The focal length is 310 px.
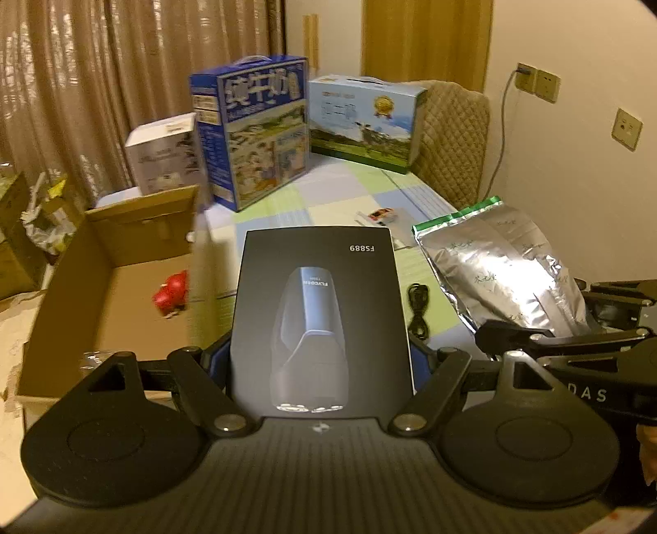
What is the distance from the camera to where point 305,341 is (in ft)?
0.378

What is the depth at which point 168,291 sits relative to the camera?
0.404m

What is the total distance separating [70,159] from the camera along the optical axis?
1.200m

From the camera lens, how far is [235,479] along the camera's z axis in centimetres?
4.3

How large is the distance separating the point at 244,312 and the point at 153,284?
0.416m

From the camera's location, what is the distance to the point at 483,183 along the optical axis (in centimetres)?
105.7

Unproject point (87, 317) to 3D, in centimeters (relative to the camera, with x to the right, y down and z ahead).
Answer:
(-35.2, 8.7, 36.0)

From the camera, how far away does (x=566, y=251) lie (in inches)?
30.25

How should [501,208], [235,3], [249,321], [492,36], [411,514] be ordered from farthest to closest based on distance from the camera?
[235,3], [492,36], [501,208], [249,321], [411,514]

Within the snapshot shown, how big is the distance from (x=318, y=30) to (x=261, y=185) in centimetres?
74.1

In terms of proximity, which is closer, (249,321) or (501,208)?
(249,321)

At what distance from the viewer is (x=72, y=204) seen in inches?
34.63

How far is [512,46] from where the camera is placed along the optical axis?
68.3cm

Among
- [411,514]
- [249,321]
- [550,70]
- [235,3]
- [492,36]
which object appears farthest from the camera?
[235,3]

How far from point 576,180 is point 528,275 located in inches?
33.94

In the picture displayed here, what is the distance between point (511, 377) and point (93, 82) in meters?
1.786

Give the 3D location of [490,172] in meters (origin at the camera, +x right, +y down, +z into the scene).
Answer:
(0.646, -0.332, 1.007)

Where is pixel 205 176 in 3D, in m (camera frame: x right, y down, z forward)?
(-0.236, -0.171, 0.584)

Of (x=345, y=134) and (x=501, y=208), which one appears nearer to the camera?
(x=501, y=208)

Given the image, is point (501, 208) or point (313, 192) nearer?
point (501, 208)

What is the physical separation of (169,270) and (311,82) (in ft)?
1.821

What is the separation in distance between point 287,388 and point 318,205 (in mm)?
542

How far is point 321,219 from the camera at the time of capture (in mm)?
588
